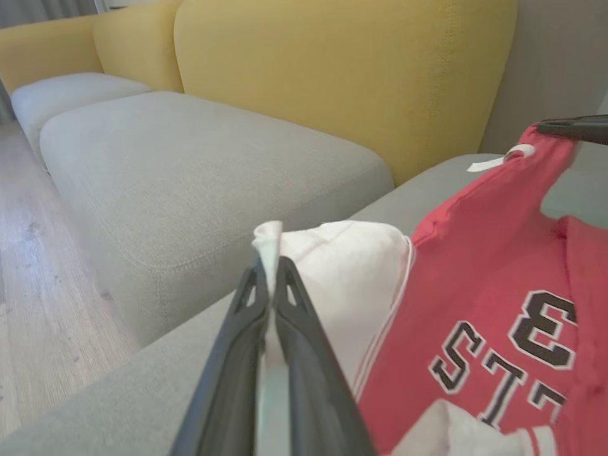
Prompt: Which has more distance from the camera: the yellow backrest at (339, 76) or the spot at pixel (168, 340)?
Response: The yellow backrest at (339, 76) is the farther one.

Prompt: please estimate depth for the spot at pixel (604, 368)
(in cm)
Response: Somewhere near 21.2 centimeters.

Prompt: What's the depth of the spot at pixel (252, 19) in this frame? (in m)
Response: The depth is 0.869 meters.

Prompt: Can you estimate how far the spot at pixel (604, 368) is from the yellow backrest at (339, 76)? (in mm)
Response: That's roughly 687 millimeters.

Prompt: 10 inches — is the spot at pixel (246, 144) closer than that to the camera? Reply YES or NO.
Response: NO

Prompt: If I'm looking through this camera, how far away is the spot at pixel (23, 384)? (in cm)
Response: Approximately 56.7 centimeters.

